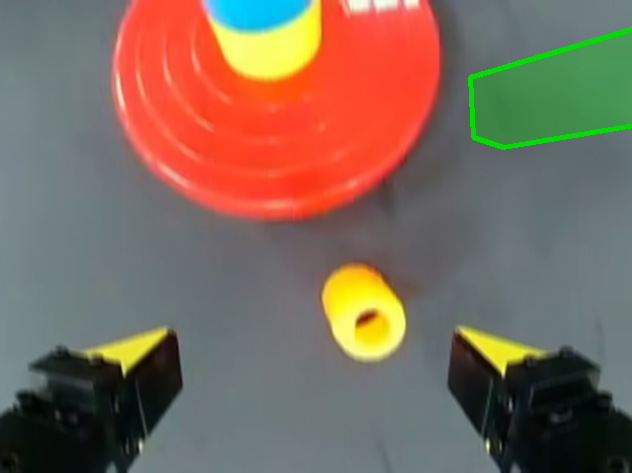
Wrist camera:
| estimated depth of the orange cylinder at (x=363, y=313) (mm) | 145 |
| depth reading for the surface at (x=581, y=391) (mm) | 62 |
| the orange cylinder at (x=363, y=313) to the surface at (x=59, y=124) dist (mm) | 204 |
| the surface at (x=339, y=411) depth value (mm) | 196 |
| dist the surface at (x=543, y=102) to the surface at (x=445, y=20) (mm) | 77 |
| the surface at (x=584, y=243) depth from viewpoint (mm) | 190 |
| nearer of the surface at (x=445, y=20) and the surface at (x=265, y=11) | surface at (x=265, y=11) |
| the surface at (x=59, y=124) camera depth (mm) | 185 |
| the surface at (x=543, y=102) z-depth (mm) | 185 |
